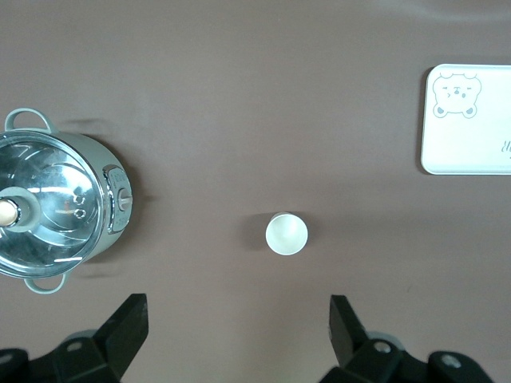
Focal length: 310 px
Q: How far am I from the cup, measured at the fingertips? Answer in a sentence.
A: The fingertips are 0.424 m from the cup.
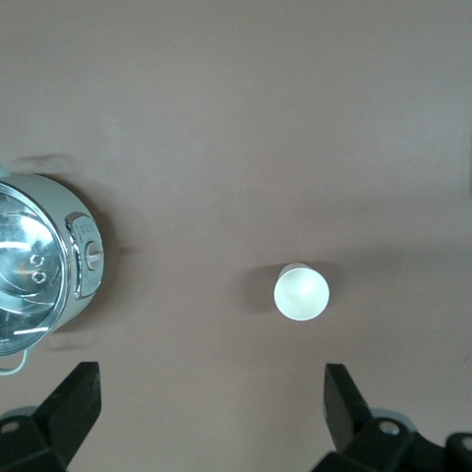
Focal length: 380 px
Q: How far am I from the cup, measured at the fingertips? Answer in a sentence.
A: The fingertips are 0.402 m from the cup.
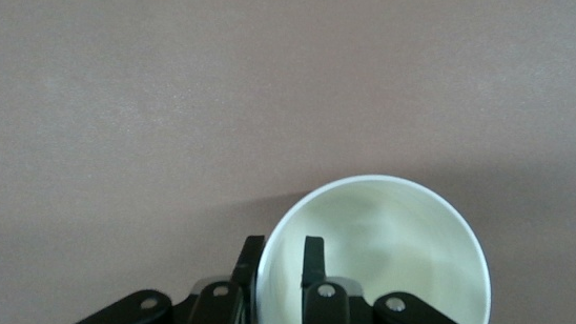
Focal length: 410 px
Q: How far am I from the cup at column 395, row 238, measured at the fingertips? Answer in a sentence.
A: The fingertips are 0.057 m from the cup.
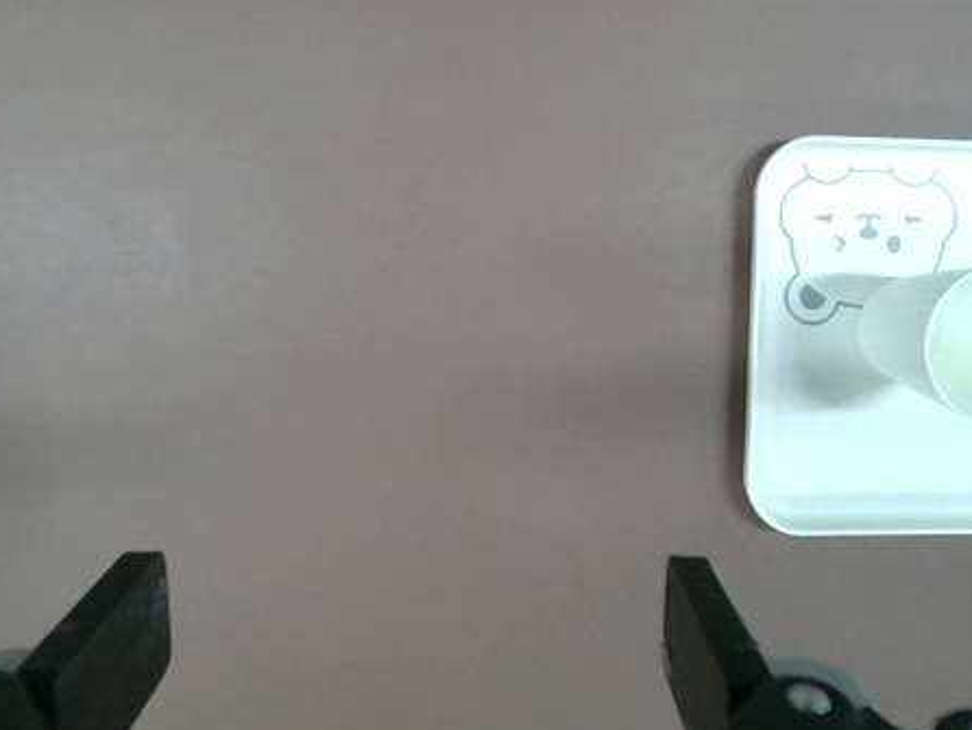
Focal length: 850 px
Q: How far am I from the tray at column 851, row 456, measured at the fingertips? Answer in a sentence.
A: The fingertips are 0.388 m from the tray.
